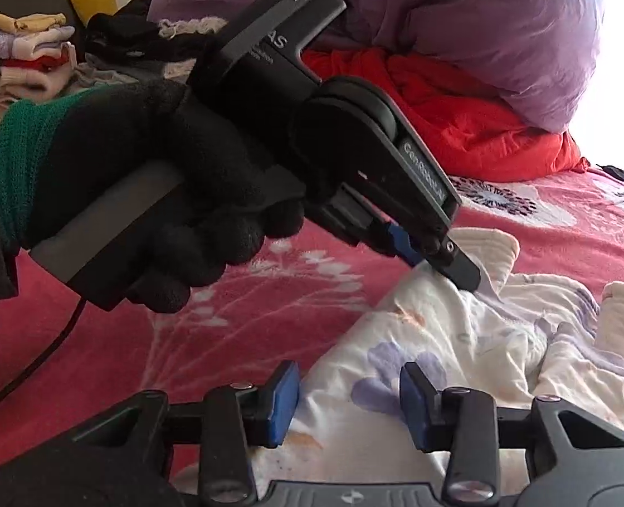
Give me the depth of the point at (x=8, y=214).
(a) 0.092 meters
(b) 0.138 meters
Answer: b
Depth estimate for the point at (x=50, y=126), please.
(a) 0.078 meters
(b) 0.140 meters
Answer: b
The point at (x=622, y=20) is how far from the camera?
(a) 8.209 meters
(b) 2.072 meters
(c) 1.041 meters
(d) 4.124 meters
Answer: b
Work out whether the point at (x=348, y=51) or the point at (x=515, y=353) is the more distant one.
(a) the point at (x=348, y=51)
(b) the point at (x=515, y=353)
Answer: a
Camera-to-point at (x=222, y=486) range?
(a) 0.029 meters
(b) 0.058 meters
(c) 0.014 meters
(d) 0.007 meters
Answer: b
